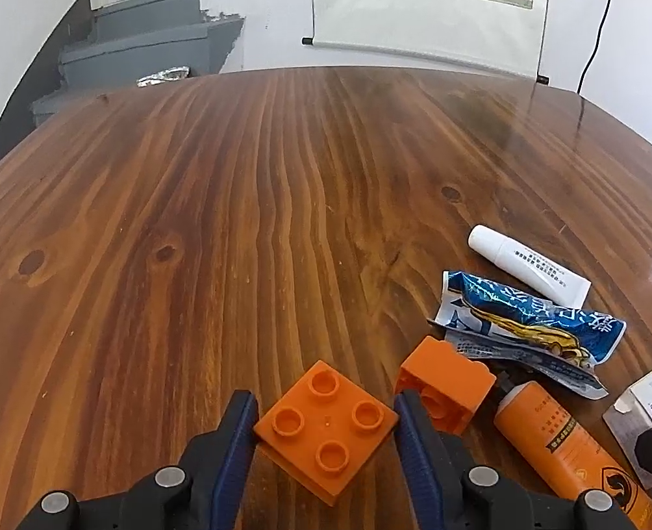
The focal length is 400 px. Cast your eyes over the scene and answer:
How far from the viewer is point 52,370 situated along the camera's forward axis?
16.4 centimetres

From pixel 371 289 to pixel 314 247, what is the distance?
4.6 cm

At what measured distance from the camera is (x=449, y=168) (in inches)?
12.58

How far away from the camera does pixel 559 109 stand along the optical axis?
1.684 ft

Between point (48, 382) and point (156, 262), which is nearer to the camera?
point (48, 382)

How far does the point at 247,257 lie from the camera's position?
22.9 centimetres

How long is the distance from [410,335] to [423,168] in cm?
17.9

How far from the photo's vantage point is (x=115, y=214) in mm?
271

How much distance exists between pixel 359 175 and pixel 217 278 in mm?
144

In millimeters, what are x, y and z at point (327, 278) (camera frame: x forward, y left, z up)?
(215, -1, -7)

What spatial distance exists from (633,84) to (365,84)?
0.971 metres

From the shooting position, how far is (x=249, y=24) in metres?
1.263

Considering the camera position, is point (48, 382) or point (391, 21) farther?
point (391, 21)

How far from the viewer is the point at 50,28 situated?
1268 millimetres

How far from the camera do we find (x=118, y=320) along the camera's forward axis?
0.191 m

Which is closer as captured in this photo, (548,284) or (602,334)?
(602,334)

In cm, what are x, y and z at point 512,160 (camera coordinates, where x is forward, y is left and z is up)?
(34.2, -17.6, 10.2)

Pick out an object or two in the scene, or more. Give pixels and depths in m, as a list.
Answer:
- flat orange four-stud brick (326,434): 0.102 m
